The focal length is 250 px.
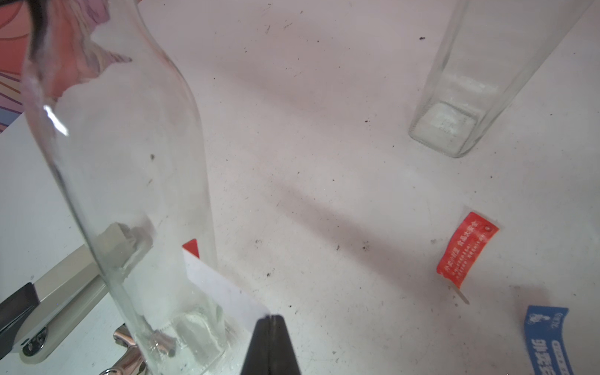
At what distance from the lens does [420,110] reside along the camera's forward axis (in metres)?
0.274

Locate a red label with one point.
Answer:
[467,251]

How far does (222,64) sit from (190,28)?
0.118 m

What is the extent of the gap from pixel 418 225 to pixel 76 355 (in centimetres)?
33.7

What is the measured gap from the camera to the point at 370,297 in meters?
0.210

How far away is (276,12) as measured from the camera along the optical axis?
1.252 feet

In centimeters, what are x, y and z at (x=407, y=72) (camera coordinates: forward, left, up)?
(29.8, -11.9, 12.1)

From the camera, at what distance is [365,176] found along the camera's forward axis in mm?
254

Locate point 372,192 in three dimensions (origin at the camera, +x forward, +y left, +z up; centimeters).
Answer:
(24.6, -6.6, -0.5)

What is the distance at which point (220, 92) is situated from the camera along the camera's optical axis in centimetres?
33.0

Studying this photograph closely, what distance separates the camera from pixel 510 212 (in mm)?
224

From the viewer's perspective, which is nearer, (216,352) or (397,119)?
(216,352)

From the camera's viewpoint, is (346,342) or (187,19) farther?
(187,19)

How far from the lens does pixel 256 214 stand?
0.827 ft

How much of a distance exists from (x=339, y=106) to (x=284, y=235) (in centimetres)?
15.2

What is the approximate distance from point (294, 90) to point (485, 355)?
11.33 inches

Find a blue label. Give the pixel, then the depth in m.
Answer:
(550, 355), 0.183 m

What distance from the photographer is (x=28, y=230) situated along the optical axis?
0.928ft

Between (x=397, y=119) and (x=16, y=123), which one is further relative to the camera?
(x=16, y=123)
